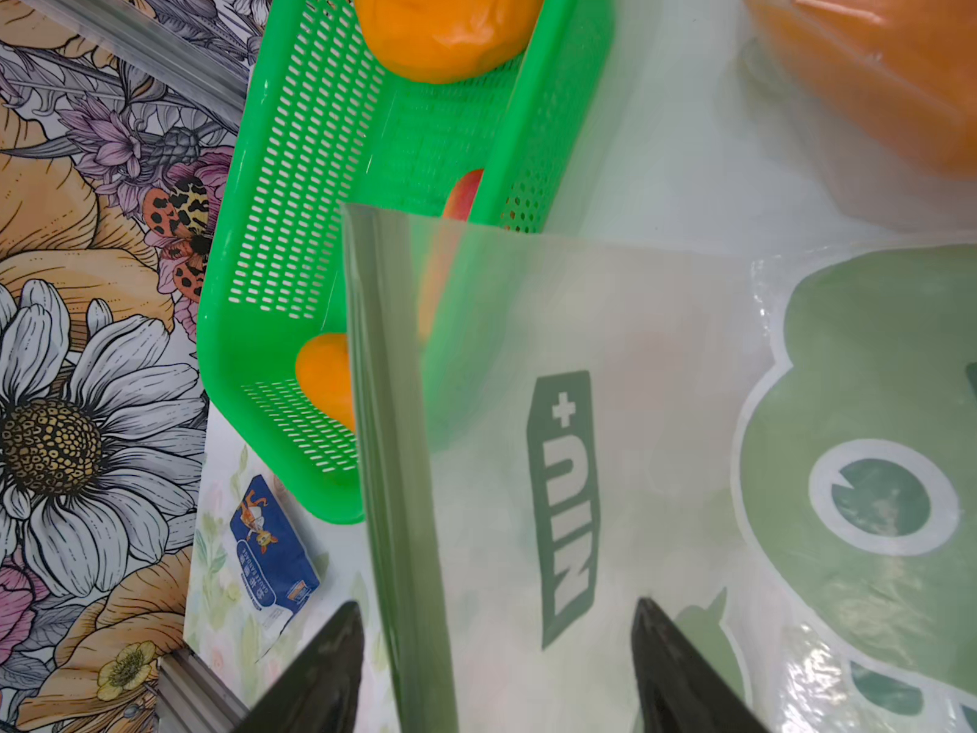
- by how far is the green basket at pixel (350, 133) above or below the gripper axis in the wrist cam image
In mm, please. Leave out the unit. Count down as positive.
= -109
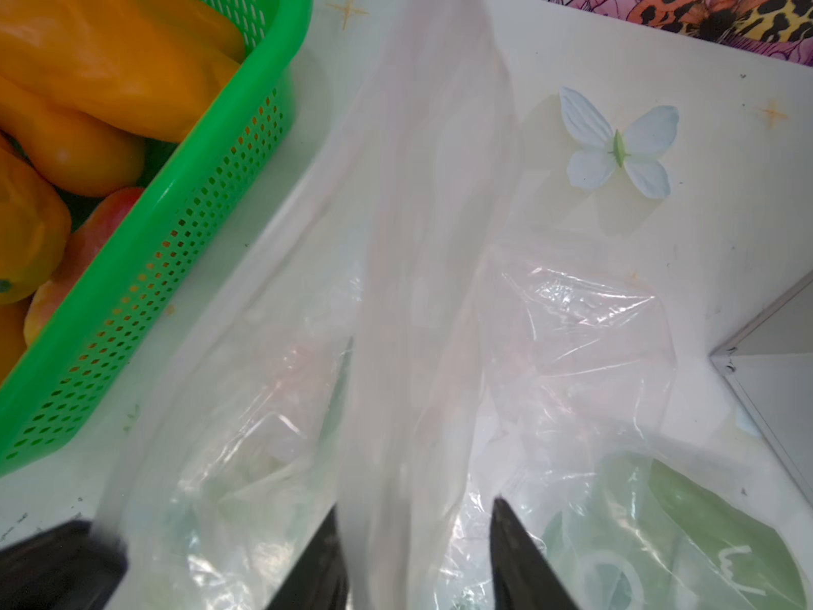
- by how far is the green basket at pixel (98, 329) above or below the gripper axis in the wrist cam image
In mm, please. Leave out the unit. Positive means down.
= -8
